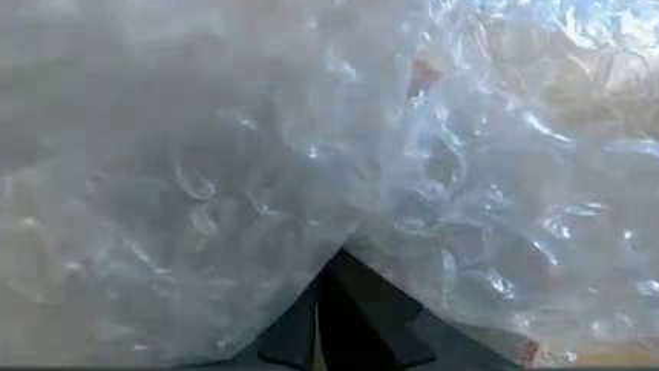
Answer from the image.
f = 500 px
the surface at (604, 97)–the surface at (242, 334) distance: 112 millimeters.
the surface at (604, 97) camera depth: 131 millimeters.
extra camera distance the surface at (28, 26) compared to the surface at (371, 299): 76 millimeters.
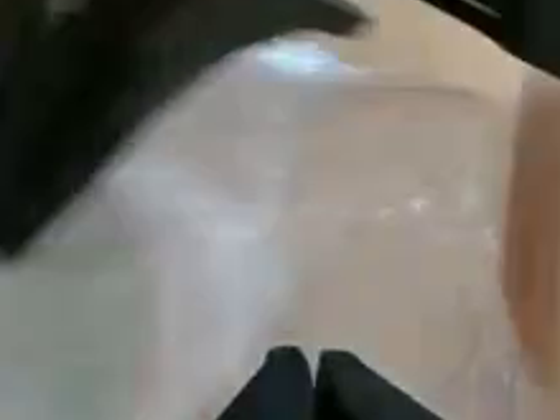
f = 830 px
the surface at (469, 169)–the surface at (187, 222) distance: 119 millimeters.
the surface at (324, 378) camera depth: 95 millimeters.
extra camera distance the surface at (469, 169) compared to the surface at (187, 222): 55 millimeters.
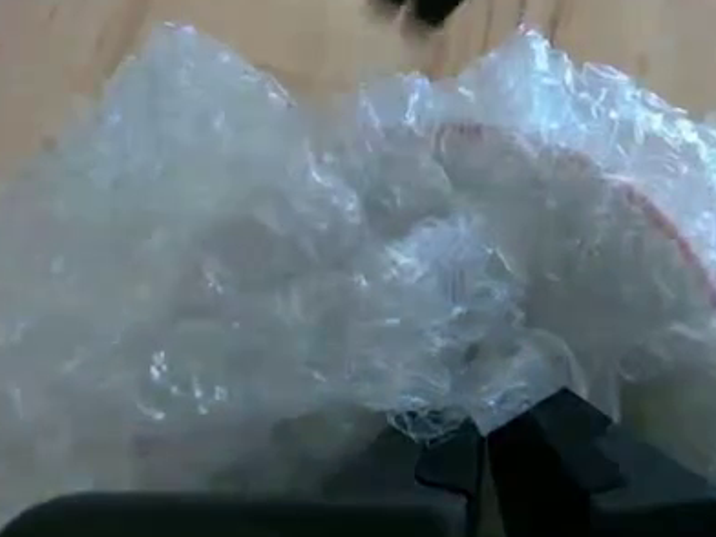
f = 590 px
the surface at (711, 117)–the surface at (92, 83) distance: 196 millimeters.
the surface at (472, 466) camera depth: 63 millimeters.
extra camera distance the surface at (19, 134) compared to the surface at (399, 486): 115 millimeters.
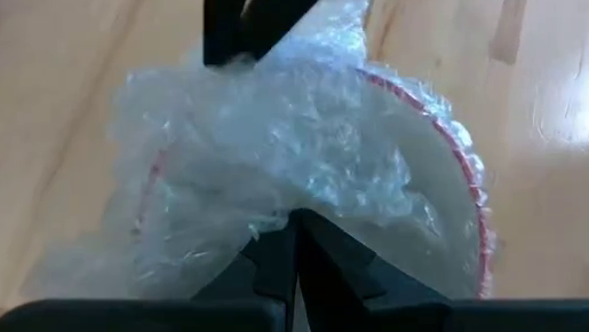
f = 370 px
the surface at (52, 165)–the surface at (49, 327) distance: 151 millimeters.
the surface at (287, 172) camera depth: 101 millimeters.
